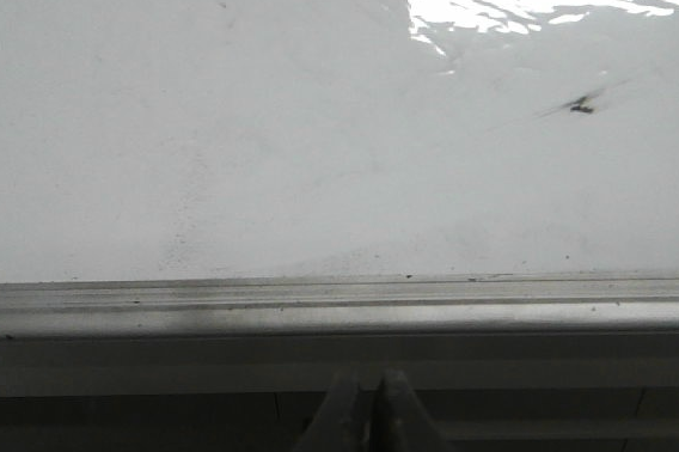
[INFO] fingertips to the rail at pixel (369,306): 9 cm
